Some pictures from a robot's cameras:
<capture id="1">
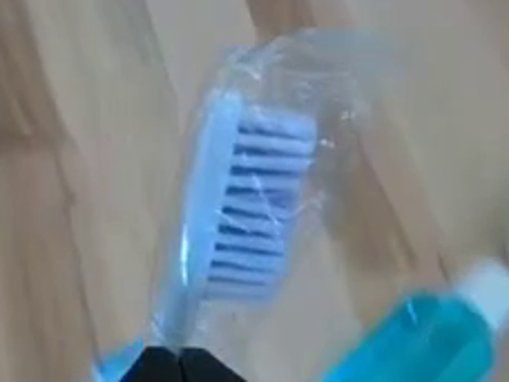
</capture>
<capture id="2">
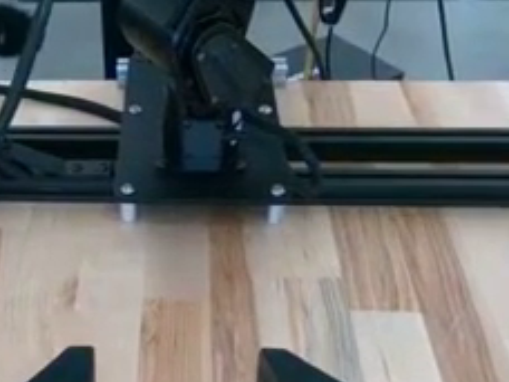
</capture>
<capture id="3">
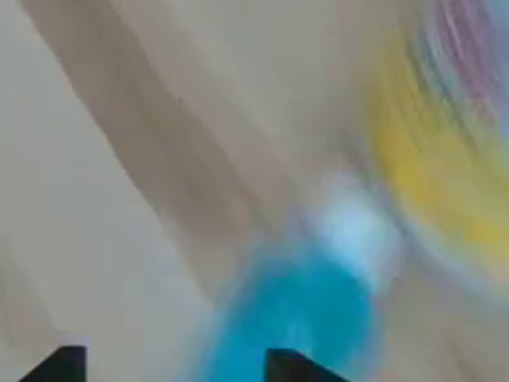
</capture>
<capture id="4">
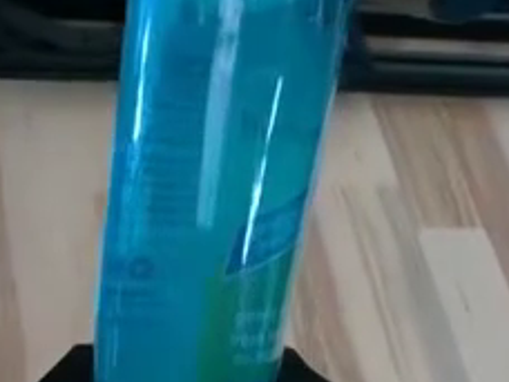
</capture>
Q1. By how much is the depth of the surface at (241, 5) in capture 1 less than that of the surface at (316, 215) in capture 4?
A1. 7.8 centimeters

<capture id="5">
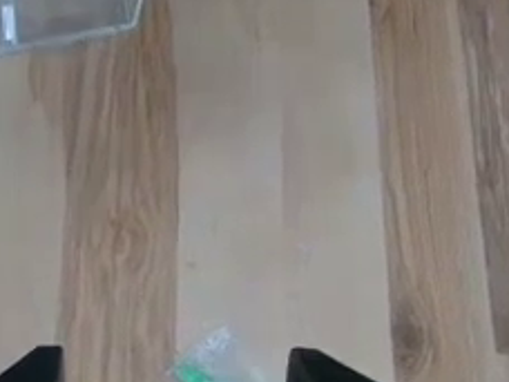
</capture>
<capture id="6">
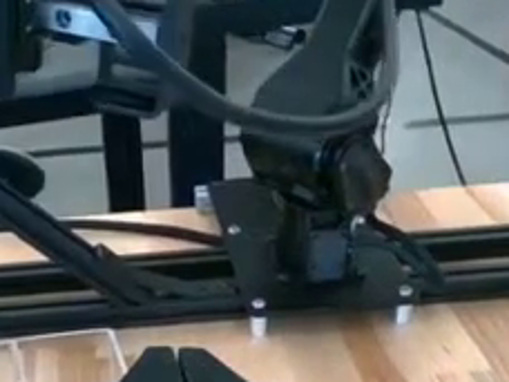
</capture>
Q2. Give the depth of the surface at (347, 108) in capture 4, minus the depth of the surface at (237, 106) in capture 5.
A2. 15.8 centimeters

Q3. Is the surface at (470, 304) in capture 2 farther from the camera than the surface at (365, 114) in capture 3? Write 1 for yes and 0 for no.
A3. 1

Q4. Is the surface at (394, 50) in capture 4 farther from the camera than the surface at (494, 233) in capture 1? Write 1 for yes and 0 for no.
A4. 1

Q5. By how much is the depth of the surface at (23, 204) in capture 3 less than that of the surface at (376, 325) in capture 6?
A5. 33.4 centimeters

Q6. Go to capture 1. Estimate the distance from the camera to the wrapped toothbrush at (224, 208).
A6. 11.2 centimeters

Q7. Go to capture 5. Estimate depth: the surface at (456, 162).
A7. 34.2 centimeters

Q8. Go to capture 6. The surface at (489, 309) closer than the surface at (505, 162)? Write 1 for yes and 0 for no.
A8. 1

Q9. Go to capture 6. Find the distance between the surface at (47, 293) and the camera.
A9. 55.2 centimeters

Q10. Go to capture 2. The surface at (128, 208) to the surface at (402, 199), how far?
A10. 20.0 centimeters

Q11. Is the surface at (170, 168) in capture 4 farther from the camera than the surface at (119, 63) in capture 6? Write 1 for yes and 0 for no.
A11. 0

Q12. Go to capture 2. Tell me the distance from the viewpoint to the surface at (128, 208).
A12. 52.3 centimeters

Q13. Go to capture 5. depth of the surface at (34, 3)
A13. 31.7 centimeters

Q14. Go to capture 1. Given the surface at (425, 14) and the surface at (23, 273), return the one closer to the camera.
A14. The surface at (23, 273)

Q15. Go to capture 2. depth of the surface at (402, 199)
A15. 56.1 centimeters

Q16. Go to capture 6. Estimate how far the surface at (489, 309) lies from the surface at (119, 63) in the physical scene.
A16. 41.0 centimeters

